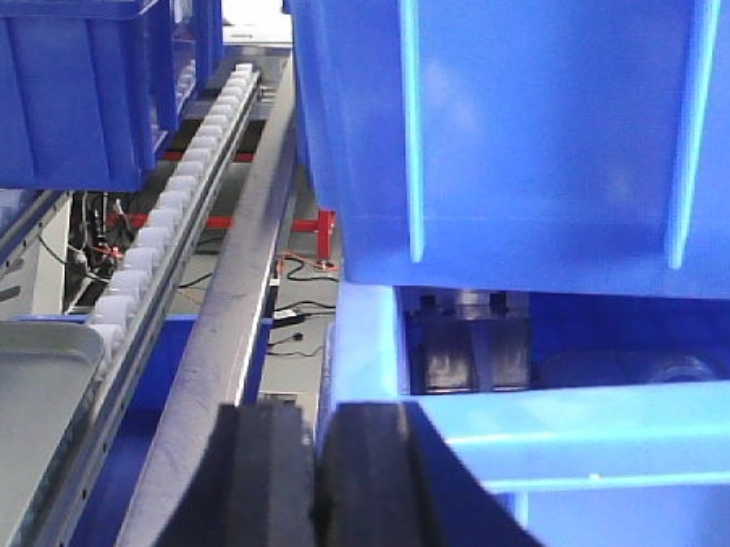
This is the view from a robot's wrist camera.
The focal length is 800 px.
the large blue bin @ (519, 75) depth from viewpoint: 9.0in
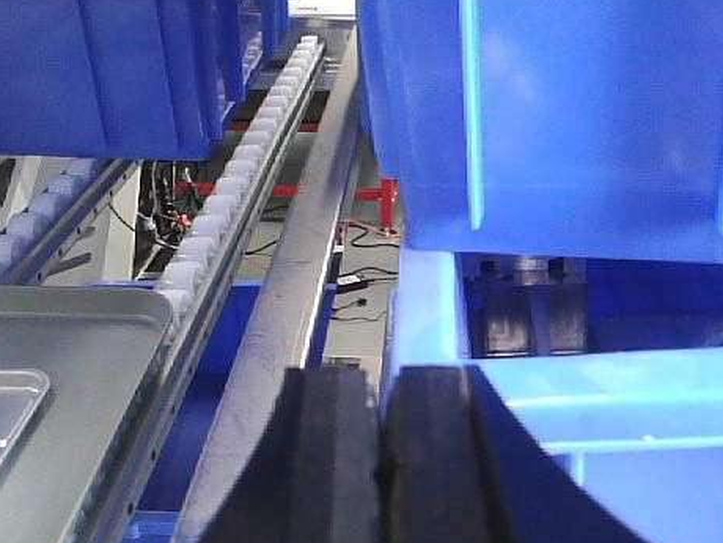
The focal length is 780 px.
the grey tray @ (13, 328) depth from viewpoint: 18.6in
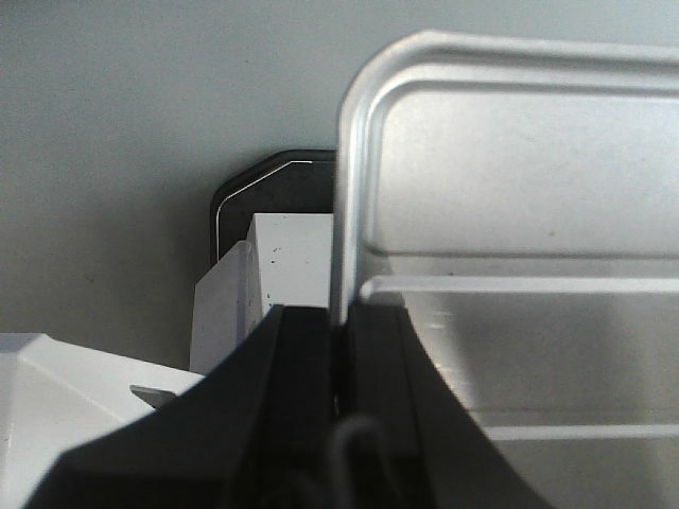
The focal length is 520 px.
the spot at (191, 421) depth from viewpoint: 2.8in
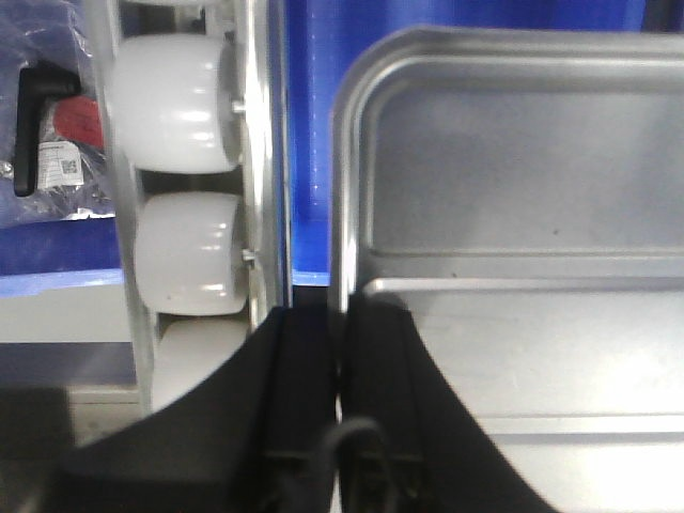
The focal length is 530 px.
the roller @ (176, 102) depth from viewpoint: 4.7in
